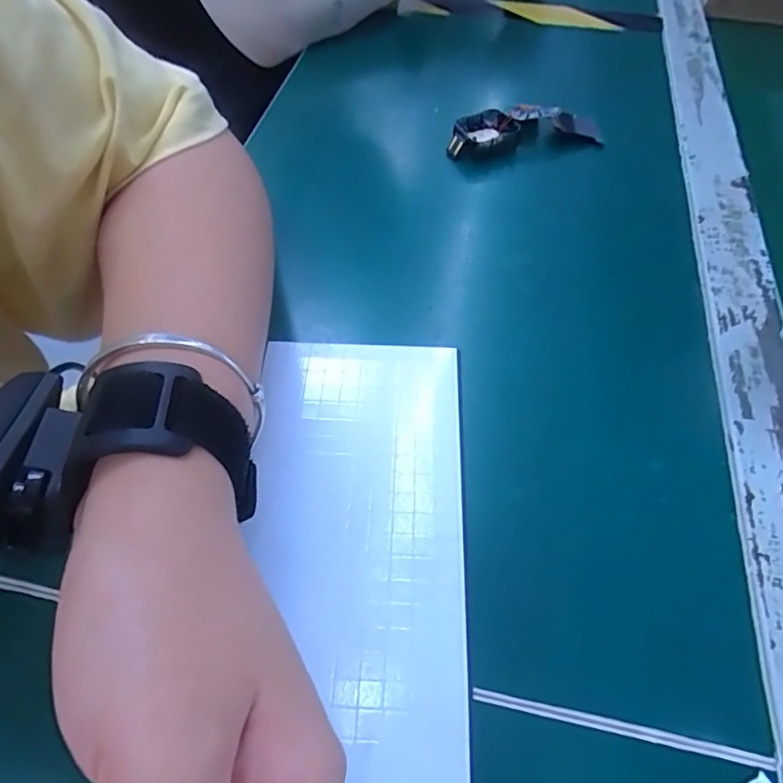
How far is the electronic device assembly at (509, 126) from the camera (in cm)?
37.8
